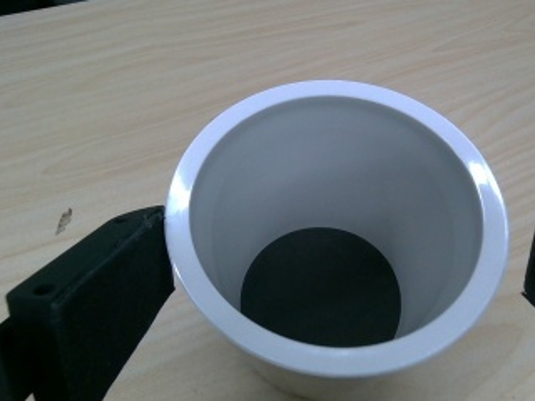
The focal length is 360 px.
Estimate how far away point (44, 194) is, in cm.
20.1
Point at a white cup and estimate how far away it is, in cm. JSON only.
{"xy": [330, 154], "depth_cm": 12.9}
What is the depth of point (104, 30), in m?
0.283
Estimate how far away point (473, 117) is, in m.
0.244
